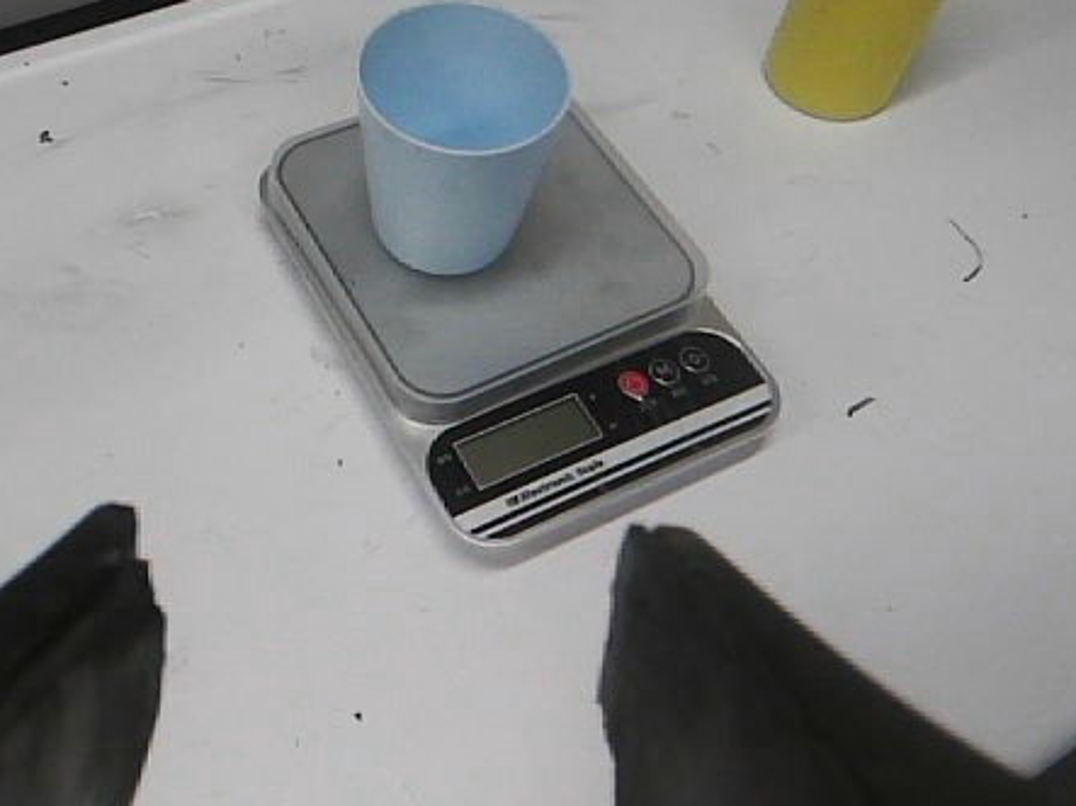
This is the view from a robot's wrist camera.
In the real world, the longest dimension of the cup is about 3.9 in.
The width of the cup is 2.6 in.
By my estimate, the scale is 17.9 in from the camera.
The z-distance from the camera to the cup is 17.9 in.
